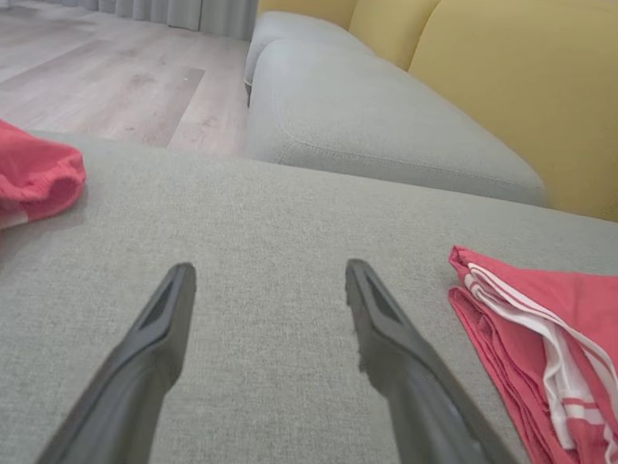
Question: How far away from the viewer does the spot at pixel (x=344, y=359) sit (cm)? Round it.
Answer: 23

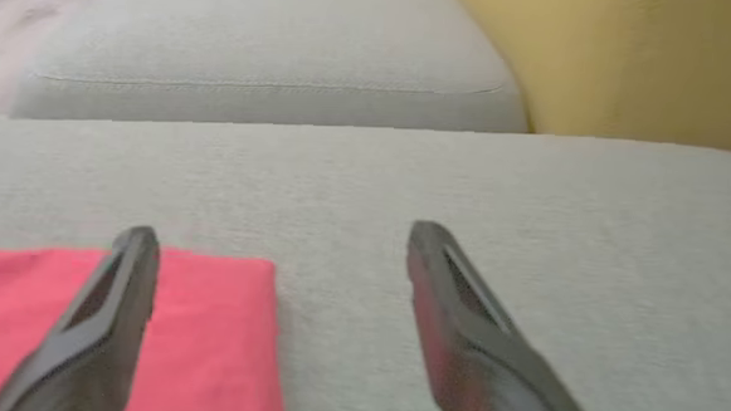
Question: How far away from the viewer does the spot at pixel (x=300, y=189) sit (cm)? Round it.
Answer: 35

